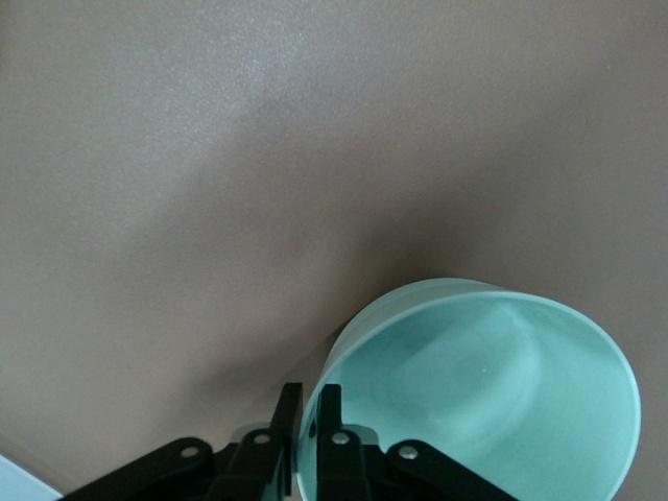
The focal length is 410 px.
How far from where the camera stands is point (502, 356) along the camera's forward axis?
184 millimetres

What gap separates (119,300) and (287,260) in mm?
70

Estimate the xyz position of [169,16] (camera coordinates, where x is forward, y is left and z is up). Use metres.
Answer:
(0.135, 0.056, 0.080)

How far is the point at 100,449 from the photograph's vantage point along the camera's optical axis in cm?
18.1

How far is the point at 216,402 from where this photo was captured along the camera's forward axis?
17.8 centimetres

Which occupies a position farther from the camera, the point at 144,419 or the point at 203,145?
the point at 144,419

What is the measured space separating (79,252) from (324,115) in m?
0.107

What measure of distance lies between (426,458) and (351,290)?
2.94 inches

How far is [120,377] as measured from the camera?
172mm

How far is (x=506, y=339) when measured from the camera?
0.181m

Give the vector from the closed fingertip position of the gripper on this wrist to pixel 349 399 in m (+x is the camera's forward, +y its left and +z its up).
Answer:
(0.021, -0.016, -0.004)

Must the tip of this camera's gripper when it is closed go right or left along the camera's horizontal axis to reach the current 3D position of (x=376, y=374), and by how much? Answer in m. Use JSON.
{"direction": "right", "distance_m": 0.028}

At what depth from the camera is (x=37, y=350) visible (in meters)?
0.166

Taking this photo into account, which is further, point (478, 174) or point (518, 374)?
point (518, 374)

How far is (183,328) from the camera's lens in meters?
0.167

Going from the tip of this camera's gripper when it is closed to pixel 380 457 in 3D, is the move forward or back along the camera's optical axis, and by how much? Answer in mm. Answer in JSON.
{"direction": "back", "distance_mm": 48}

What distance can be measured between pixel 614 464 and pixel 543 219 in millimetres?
96

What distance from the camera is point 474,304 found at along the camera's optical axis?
6.88 inches

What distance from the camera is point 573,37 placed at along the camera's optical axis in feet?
0.477

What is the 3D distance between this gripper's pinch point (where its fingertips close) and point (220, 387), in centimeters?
4.3

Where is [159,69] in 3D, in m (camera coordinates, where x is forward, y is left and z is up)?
(0.139, 0.062, 0.064)

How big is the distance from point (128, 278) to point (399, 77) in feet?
0.423

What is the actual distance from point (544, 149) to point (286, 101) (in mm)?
101

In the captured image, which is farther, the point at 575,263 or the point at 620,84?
the point at 575,263

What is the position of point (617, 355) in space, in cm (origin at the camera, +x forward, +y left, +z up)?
(13.9, -9.7, -3.5)
